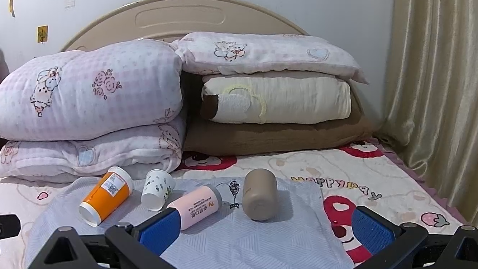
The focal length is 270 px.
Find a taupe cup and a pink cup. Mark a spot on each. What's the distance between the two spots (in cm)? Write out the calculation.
Taupe cup: pixel (259, 199), depth ≈ 53.7 cm
Pink cup: pixel (196, 205), depth ≈ 51.9 cm
Offset across the image ≈ 12.7 cm
Depth offset = 53.7 - 51.9 = 1.8 cm
Distance = sqrt(offset across the image^2 + depth offset^2) = sqrt(12.7^2 + 1.8^2) = 12.8 cm
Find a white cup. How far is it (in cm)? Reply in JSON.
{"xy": [157, 189], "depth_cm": 56.2}
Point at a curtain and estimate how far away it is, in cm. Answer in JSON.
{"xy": [472, 79], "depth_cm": 73.1}
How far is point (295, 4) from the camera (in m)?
1.163
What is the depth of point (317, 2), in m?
1.175
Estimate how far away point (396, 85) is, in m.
1.248
